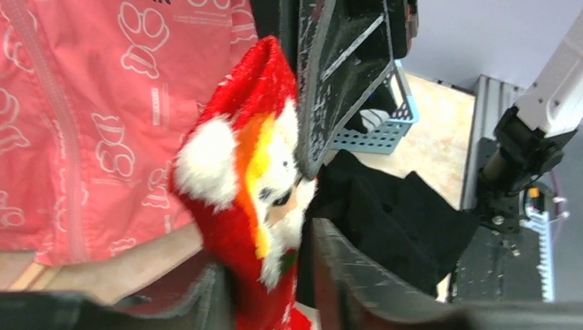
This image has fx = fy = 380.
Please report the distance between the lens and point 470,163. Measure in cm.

66 centimeters.

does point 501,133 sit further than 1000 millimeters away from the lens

No.

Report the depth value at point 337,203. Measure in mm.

451 millimeters.

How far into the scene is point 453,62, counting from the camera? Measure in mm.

827 millimeters.

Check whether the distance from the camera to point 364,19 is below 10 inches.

Yes.

